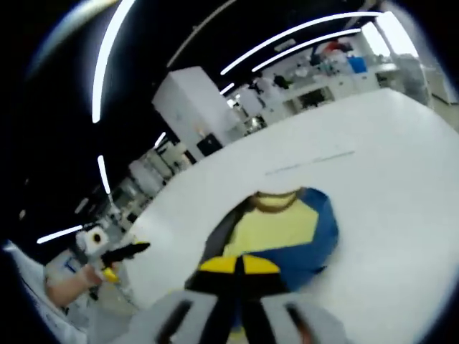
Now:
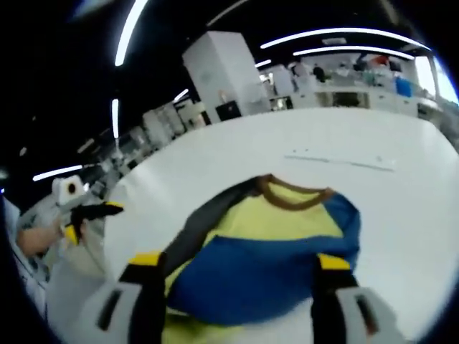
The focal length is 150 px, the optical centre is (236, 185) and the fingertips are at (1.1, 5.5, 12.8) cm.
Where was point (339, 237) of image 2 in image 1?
[319, 221]
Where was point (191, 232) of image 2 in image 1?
[212, 251]
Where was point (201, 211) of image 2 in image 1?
[213, 235]
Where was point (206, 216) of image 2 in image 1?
[220, 236]
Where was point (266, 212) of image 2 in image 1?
[263, 220]
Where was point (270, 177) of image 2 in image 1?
[257, 193]
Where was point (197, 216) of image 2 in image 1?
[212, 239]
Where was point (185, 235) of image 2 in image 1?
[208, 256]
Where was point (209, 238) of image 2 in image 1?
[226, 252]
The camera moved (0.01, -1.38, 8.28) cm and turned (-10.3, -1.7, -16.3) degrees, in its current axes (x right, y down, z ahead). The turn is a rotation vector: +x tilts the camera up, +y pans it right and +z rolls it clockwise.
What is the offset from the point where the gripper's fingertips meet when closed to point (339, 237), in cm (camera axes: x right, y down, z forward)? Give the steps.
In image 1: (319, 221)
Lens distortion: too large to triangulate
Estimated depth ≈ 14.2 cm
Right of the camera ≈ 12.4 cm
Down from the camera ≈ 6.3 cm
From the fingertips = (right, down, depth) - fingertips = (12.4, 6.3, 14.2) - (1.1, 5.5, 12.8) = (11.3, 0.8, 1.4) cm
Would the fingertips close on that exact spot? no
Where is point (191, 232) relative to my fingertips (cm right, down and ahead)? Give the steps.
In image 1: (212, 251)
Lens distortion: small
With the camera's turn undone = (212, 251) rotated by (10.3, 1.7, 16.3) degrees = (205, 213)
Shift in y = 213 - 232 = -19 px
Pixels from centre = 213 - 185 = 28 px
Depth = (focal length × move down - pixels from centre × move ahead) / shift = (150 × (-1.38) - 28 × 8.28) / (-19) = (-207 - 231.84) / (-19) = -438.84 / (-19) = 23.1 cm
Right of the camera ≈ -7.4 cm
Down from the camera ≈ 7.7 cm
From the fingertips = (right, down, depth) - fingertips = (-7.4, 7.7, 23.1) - (1.1, 5.5, 12.8) = (-8.5, 2.2, 10.3) cm
Would the fingertips close on that exact spot? no
